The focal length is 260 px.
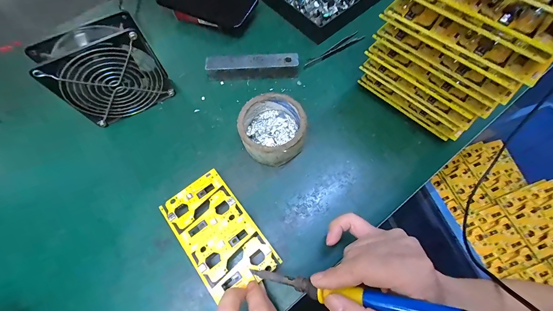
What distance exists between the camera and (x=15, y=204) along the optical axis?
1.124 ft

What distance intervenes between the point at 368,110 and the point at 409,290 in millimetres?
248

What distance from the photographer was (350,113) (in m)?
0.374

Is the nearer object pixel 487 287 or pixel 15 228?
pixel 487 287

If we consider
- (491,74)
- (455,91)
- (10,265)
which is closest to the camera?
(491,74)

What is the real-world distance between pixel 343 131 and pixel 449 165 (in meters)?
0.484

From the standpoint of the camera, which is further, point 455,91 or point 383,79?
point 383,79

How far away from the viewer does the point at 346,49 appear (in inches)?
16.28

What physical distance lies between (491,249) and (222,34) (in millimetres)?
726

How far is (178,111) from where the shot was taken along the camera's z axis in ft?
1.251

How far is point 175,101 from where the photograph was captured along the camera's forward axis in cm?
38.9

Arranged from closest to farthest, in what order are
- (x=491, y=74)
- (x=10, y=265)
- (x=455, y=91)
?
(x=491, y=74)
(x=455, y=91)
(x=10, y=265)

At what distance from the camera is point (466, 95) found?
0.272m

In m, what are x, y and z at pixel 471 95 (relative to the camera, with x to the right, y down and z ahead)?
(0.199, -0.062, 0.261)

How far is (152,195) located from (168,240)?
66 millimetres

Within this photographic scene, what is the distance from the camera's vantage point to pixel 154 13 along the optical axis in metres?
0.470

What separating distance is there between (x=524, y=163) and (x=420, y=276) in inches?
32.82

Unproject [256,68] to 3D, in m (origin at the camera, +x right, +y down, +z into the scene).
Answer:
(-0.030, -0.128, 0.379)

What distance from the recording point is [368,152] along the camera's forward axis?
348mm

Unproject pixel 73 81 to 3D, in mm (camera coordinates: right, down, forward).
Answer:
(-234, -86, 295)

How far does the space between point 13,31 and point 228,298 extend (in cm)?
217.7

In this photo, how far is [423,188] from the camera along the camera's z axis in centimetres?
59.5

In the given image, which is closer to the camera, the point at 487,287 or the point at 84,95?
the point at 487,287
